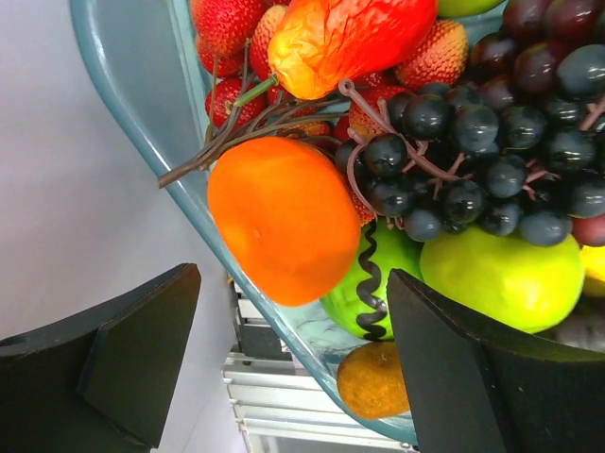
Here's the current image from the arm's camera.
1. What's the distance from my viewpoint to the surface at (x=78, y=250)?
It's roughly 20.3 cm from the lens.
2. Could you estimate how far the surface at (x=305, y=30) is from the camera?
Somewhere near 13.8 cm.
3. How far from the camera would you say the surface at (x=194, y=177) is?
It's about 20.2 cm away.
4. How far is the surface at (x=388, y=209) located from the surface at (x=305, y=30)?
They're about 7.7 cm apart.
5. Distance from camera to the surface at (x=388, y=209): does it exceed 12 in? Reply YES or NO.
NO
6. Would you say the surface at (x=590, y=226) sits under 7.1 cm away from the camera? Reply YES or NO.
NO
